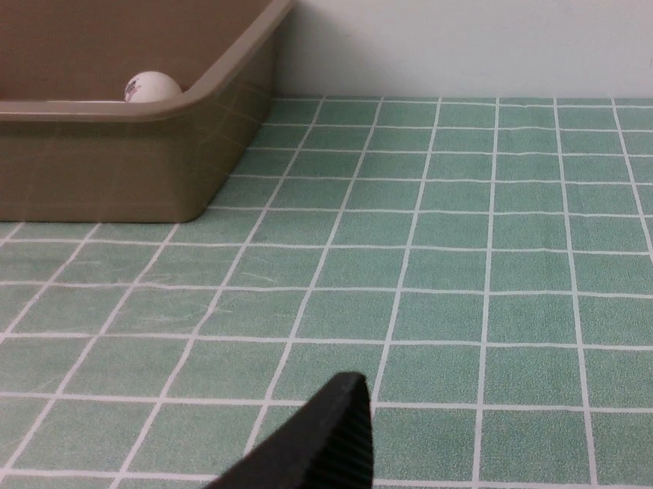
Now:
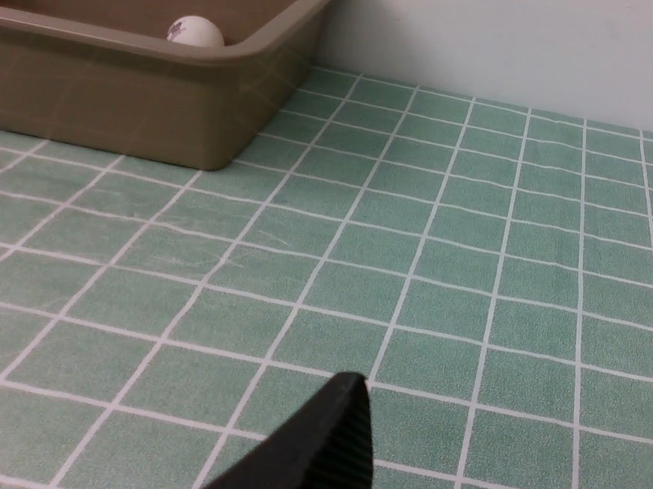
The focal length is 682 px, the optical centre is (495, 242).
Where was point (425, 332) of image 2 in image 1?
[422, 343]
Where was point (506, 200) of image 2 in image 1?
[486, 194]
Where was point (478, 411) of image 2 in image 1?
[485, 412]
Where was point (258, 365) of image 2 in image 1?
[259, 407]
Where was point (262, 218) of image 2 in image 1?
[243, 259]
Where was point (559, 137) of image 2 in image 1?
[530, 121]
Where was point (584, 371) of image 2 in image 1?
[586, 351]
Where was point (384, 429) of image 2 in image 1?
[393, 447]
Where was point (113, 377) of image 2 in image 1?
[117, 446]
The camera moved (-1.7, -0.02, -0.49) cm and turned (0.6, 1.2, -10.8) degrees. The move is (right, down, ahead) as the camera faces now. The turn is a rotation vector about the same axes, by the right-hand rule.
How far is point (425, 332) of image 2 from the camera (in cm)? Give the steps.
In image 1: (422, 343)
Lens distortion: small
Without the rotation = (422, 343) rotated by (-0.6, -1.2, 10.8) degrees = (389, 334)
Disparity in x = 389 − 425 = -36 px
Pixels from centre = 389 − 495 = -106 px
Depth = (focal length × move right − pixels from centre × move ahead) ÷ disparity = (682 × (-1.7) − (-106) × (-0.49)) ÷ (-36) = (-1159.4 − 51.94) ÷ (-36) = -1211.34 ÷ (-36) = 33.6 cm
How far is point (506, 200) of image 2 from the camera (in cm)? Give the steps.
In image 1: (486, 194)
Lens distortion: small
Without the rotation = (486, 194) rotated by (-0.6, -1.2, 10.8) degrees = (480, 199)
Disparity in x = 480 − 506 = -26 px
Pixels from centre = 480 − 495 = -15 px
Depth = (focal length × move right − pixels from centre × move ahead) ÷ disparity = (682 × (-1.7) − (-15) × (-0.49)) ÷ (-26) = (-1159.4 − 7.35) ÷ (-26) = -1166.75 ÷ (-26) = 44.9 cm
